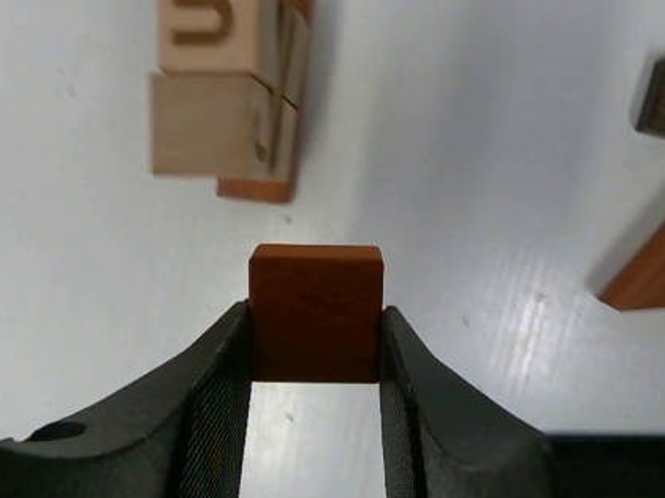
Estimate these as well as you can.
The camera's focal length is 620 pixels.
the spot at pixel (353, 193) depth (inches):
10.4
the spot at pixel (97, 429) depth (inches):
3.0
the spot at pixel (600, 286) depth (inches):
10.2
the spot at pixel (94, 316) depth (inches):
11.1
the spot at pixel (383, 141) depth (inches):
10.3
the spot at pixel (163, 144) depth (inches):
7.1
